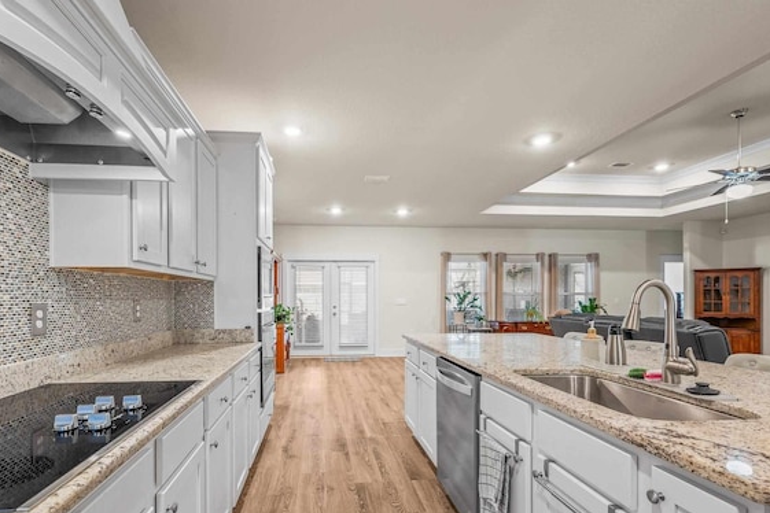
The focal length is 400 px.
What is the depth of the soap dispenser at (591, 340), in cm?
197.2
